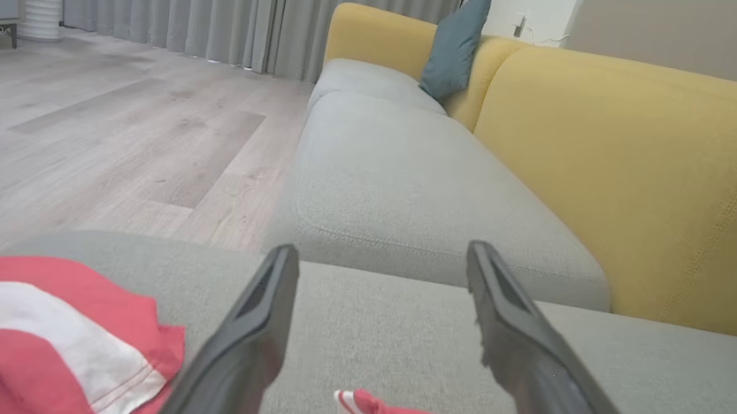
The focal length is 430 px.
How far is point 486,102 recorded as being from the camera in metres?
1.584

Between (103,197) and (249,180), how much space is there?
1.522 ft

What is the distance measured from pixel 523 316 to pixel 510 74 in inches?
58.63

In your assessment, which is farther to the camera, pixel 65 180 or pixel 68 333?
pixel 65 180

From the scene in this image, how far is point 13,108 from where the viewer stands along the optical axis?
1.645 m

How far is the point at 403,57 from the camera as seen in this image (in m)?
2.726

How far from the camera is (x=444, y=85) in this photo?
6.157 ft

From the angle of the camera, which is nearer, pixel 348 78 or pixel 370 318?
pixel 370 318

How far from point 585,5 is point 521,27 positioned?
560 millimetres

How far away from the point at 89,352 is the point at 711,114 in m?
0.831

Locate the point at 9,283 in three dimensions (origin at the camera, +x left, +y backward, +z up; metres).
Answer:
(0.231, -0.276, -0.049)

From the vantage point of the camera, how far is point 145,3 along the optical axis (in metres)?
3.373

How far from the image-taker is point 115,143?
1.561m

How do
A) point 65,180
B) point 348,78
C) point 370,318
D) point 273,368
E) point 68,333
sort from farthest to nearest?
point 348,78, point 65,180, point 370,318, point 68,333, point 273,368

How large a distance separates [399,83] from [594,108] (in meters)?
1.251

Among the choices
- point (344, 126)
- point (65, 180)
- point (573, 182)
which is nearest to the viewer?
point (573, 182)

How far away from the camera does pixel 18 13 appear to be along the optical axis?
2392mm

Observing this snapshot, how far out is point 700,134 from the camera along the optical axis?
2.119 ft

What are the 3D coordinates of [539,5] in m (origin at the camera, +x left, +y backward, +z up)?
(-0.815, -2.049, 0.960)

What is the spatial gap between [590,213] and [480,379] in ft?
2.084

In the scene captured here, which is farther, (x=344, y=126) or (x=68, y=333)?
(x=344, y=126)

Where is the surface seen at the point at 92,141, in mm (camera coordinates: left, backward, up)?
(963, -1527, 227)

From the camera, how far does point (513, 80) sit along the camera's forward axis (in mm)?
1384
